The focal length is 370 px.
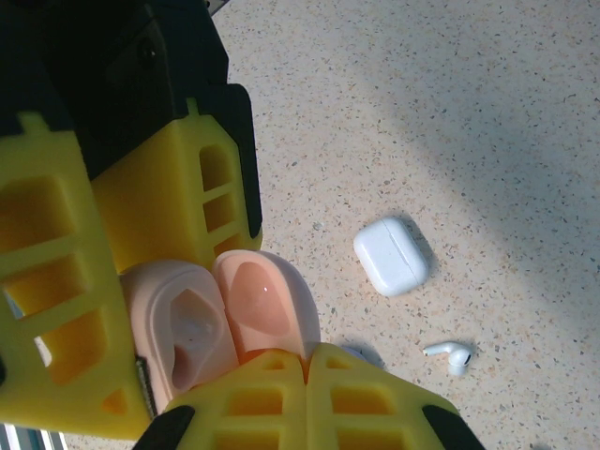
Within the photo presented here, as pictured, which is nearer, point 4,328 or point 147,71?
point 4,328

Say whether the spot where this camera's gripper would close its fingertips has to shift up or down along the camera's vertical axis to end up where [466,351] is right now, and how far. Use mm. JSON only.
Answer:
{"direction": "down", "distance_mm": 52}

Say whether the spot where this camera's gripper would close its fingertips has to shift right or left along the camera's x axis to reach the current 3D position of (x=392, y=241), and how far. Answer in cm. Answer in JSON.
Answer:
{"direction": "right", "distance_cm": 6.9}

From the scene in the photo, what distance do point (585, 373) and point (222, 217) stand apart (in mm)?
291

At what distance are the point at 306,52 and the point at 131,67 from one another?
1.090 feet

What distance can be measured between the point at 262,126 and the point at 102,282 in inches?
12.37

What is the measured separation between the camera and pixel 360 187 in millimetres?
321

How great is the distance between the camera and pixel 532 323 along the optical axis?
268mm

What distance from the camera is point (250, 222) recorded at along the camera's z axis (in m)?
0.097

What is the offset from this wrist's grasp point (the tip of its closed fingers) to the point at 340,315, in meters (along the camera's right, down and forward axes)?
(0.030, 0.035, 0.203)

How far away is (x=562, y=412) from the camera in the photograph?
0.250 m

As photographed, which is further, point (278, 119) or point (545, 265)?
point (278, 119)

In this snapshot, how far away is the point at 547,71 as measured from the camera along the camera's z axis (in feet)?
1.040

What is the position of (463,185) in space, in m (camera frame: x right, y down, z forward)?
(0.135, -0.036, 0.305)

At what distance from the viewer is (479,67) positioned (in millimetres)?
330

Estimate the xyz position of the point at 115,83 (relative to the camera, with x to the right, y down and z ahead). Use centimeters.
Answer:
(-3.9, -3.1, 7.7)

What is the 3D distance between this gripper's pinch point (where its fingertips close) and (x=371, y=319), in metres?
0.208

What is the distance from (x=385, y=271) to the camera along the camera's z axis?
0.914ft

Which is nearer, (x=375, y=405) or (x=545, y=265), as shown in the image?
(x=375, y=405)

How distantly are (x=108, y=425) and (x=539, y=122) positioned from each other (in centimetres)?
36.0

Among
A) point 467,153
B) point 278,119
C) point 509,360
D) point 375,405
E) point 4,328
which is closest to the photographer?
point 4,328

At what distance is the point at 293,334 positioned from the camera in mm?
81

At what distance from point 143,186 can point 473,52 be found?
0.354 metres

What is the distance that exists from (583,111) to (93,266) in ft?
1.235

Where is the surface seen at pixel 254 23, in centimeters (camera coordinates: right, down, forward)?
(-5.0, -22.1, 39.3)

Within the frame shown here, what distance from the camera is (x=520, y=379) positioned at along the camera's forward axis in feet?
0.853

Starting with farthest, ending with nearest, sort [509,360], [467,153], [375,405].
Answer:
[467,153]
[509,360]
[375,405]
